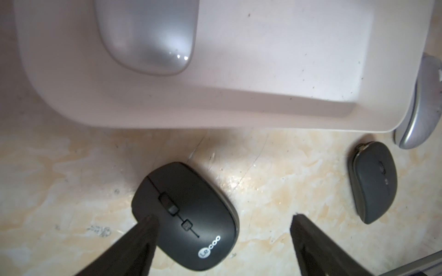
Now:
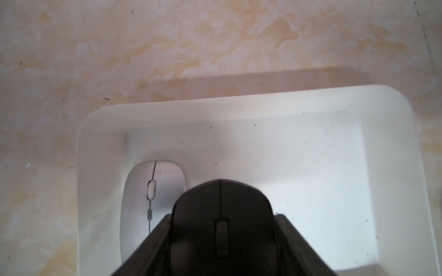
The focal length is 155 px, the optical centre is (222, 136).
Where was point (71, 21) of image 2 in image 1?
out of view
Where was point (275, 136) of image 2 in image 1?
out of view
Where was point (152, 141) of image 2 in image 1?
out of view
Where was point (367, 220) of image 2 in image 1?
[358, 65]
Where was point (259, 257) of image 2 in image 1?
moved
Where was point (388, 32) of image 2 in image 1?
out of view
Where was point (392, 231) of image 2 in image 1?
[379, 66]
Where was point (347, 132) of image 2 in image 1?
out of view
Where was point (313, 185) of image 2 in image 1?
[330, 12]
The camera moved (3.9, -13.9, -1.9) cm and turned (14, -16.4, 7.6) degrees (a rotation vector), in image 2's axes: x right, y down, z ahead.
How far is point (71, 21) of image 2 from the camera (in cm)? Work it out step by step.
In image 1: out of view, so can't triangulate
Depth ≈ 17.1 cm
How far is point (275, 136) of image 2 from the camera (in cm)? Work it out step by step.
In image 1: out of view, so can't triangulate
Depth ≈ 16.2 cm
